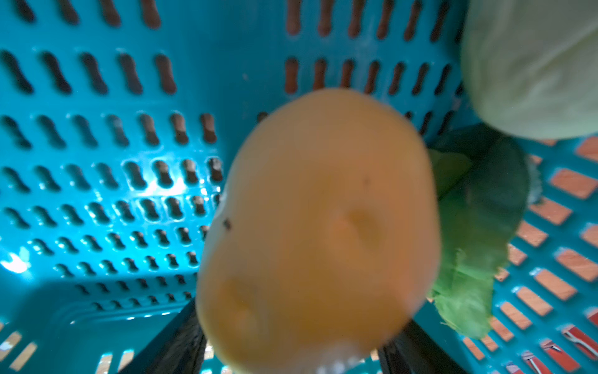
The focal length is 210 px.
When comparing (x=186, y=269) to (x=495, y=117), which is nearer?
(x=495, y=117)

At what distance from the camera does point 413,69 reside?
0.070m

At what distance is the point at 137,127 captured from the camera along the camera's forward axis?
0.218 ft

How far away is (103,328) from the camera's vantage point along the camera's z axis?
0.385ft

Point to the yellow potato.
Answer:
[323, 210]

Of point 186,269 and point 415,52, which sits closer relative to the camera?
point 415,52

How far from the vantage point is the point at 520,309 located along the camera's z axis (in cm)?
8.4

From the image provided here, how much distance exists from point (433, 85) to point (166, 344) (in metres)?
0.119

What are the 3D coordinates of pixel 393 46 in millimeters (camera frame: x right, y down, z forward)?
(32, -39, 66)

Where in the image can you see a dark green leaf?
[479,210]

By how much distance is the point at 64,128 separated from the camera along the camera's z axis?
6.3 cm

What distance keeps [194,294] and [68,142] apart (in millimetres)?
91

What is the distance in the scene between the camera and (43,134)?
2.50 inches

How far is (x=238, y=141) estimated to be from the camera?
7.4 cm

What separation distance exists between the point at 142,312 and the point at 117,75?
122 mm

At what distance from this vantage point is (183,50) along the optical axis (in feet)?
0.188

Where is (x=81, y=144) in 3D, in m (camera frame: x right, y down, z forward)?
(-0.067, -0.011, 0.066)

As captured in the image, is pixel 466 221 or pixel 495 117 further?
pixel 466 221
